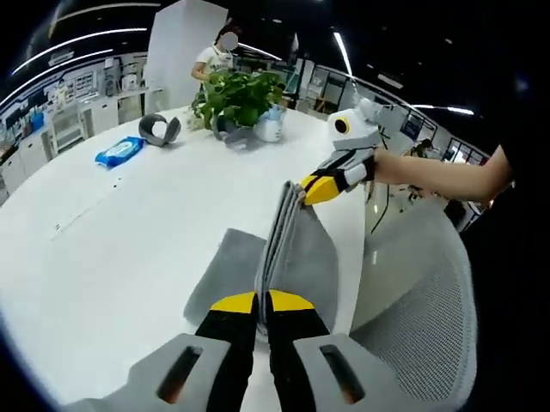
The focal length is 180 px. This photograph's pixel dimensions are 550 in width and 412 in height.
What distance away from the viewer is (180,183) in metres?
0.400

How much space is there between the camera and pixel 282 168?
1.836 ft

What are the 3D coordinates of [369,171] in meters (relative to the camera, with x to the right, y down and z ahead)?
(0.144, -0.054, 0.230)

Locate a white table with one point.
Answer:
[103,257]

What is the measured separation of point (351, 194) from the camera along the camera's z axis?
540mm

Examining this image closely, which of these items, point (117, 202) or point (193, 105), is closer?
point (117, 202)

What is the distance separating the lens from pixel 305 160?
0.648m

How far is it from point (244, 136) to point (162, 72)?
306.1 centimetres

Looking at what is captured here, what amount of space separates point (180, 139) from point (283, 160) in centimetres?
39.5

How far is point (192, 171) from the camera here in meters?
0.449

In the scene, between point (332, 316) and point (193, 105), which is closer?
point (332, 316)

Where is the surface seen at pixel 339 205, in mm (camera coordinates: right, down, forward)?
(195, -8, 477)

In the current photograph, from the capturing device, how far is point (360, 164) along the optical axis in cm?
21.3

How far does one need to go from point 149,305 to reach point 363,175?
0.341 meters

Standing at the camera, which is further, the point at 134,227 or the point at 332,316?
the point at 134,227

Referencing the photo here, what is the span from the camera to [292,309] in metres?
0.083

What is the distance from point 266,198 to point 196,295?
0.889ft

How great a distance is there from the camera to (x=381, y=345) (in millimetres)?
177

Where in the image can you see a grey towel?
(296, 249)
